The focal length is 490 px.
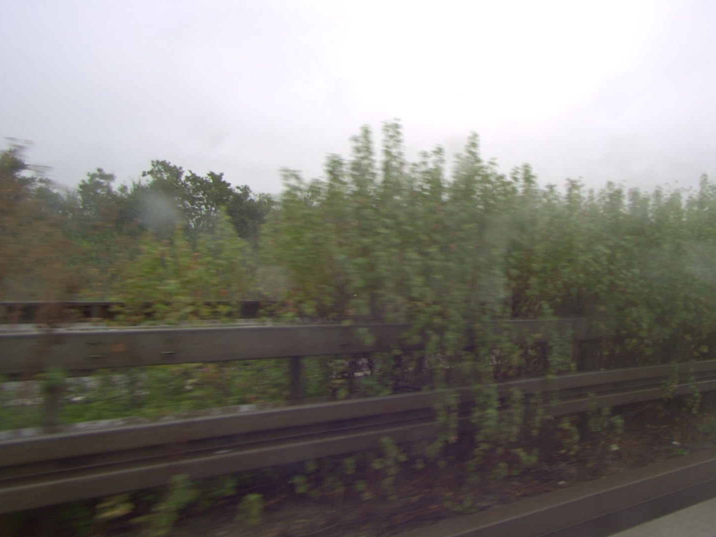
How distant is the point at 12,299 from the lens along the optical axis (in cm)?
379

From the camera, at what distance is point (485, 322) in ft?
10.3

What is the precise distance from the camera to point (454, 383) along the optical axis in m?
3.15

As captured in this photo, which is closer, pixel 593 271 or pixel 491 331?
pixel 491 331

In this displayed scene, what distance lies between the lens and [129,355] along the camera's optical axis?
252 cm

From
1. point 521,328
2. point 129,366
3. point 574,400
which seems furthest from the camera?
point 574,400

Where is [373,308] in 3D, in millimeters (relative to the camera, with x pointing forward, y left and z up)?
(2986, -101, -233)

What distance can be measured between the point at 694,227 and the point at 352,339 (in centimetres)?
366

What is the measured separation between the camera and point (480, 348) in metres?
3.06

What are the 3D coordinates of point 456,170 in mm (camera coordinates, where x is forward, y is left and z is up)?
(3593, -729, 689)

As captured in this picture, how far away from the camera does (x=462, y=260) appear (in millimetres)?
3184

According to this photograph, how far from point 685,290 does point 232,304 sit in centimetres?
403

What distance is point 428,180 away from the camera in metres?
3.15

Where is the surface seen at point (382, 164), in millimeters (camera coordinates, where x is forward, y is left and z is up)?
(3170, -161, 637)

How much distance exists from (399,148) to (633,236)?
2.32 metres

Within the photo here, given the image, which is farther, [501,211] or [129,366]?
[501,211]

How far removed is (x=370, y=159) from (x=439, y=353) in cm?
127

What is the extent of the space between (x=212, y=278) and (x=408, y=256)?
2119mm

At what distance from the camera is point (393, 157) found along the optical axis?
3.20 m

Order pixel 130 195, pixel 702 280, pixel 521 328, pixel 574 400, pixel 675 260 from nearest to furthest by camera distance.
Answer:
pixel 521 328 < pixel 574 400 < pixel 675 260 < pixel 702 280 < pixel 130 195

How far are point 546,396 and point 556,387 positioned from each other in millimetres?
103

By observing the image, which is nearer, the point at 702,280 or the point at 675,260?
the point at 675,260

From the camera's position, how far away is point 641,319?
3.80 meters
